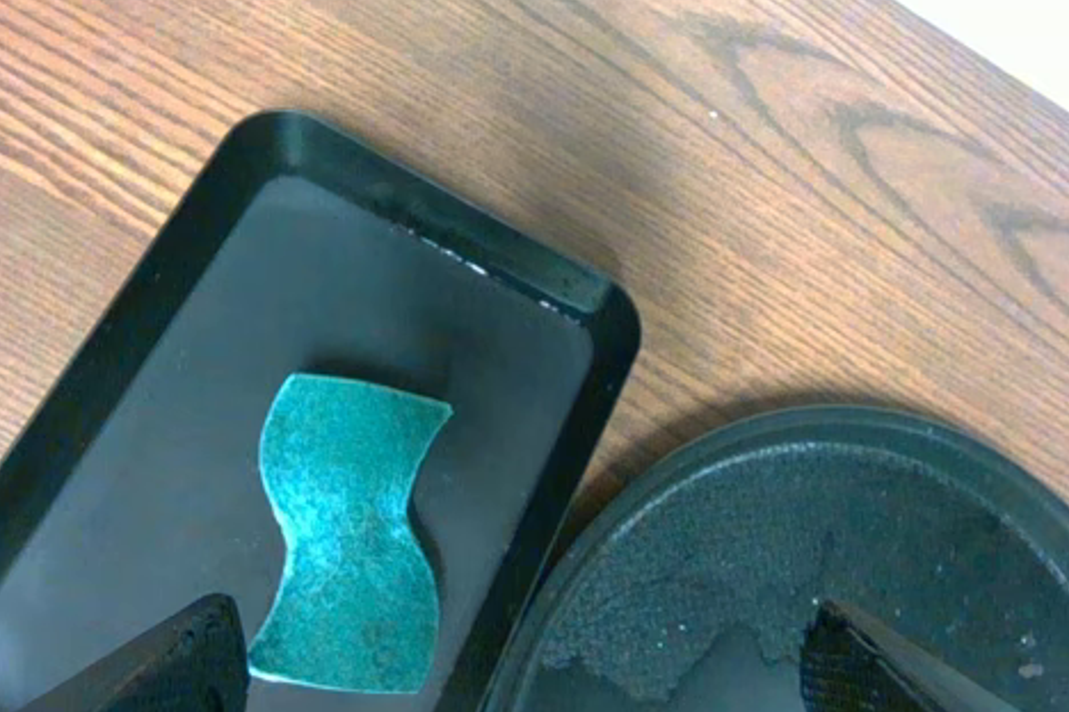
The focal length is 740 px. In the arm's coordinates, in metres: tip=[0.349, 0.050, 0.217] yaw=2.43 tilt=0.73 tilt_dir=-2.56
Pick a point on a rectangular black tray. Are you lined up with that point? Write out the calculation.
Rectangular black tray: pixel (135, 423)
Spot straight below the gripper: (394, 584)
Error right in the picture ≈ -0.105 m
Error up in the picture ≈ 0.060 m
Picture right, in the arm's axes = (cos(yaw), sin(yaw)) = (cos(2.43), sin(2.43)) = (-0.757, 0.653)
Picture up, in the arm's axes = (-sin(yaw), cos(yaw)) = (-0.653, -0.757)
Move = error right × picture right + error up × picture up = -0.105 × (-0.757, 0.653) + 0.060 × (-0.653, -0.757) = (0.040, -0.114) m
Goal = tip + move = (0.349, 0.050) + (0.040, -0.114) = (0.389, -0.064) m
Distance to move = √(0.040² + (-0.114)²) = 0.121 m
Lined up (within 0.02 m)? 0.121 ≥ 0.02, so no
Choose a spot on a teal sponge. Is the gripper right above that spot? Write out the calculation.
Teal sponge: pixel (350, 537)
Spot straight below the gripper: (394, 584)
Error right in the picture ≈ -0.017 m
Error up in the picture ≈ 0.017 m
Picture right, in the arm's axes = (cos(yaw), sin(yaw)) = (cos(2.43), sin(2.43)) = (-0.757, 0.653)
Picture up, in the arm's axes = (-sin(yaw), cos(yaw)) = (-0.653, -0.757)
Move = error right × picture right + error up × picture up = -0.017 × (-0.757, 0.653) + 0.017 × (-0.653, -0.757) = (0.002, -0.024) m
Goal = tip + move = (0.349, 0.050) + (0.002, -0.024) = (0.351, 0.026) m
Distance to move = √(0.002² + (-0.024)²) = 0.024 m
Lined up (within 0.02 m)? 0.024 ≥ 0.02, so no
